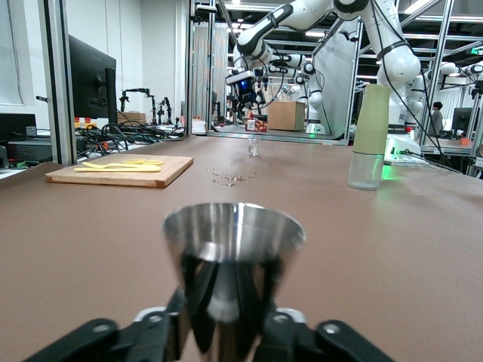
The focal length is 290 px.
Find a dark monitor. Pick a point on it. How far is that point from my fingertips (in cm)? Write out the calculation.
Where the fingertips would meet: pixel (225, 294), depth ≈ 16.4 cm
Dark monitor: pixel (90, 75), depth ≈ 130.5 cm
Ahead = object depth - fingertip depth = 130.5 - 16.4 = 114.1 cm
Right of the fingertips ≈ -68.1 cm
Down from the fingertips ≈ -55.1 cm
Distance = sqrt(ahead^2 + right^2 + down^2) = sqrt(114.1^2 + (-68.1)^2 + (-55.1)^2) = 143.8 cm
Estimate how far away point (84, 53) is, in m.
1.238
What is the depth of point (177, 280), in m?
0.270
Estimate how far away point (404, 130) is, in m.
1.098
